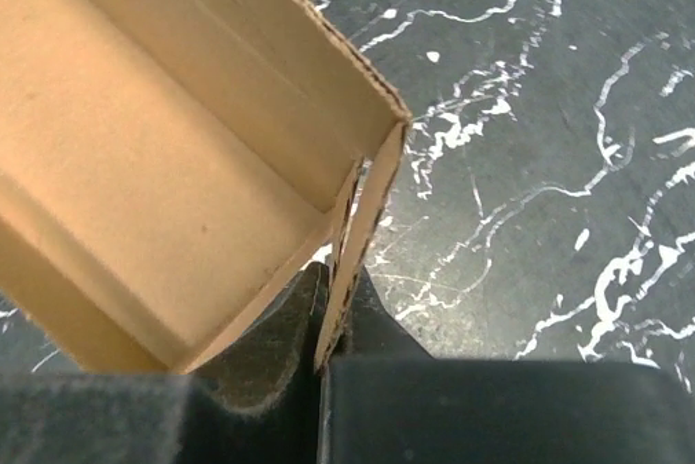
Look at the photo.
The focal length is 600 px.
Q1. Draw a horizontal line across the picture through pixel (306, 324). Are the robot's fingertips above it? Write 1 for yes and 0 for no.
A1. 1.

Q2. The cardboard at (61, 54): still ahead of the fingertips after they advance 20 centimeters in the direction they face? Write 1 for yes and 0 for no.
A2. 0

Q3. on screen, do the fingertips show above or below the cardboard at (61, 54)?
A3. Below.

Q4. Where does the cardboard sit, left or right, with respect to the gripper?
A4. Left.

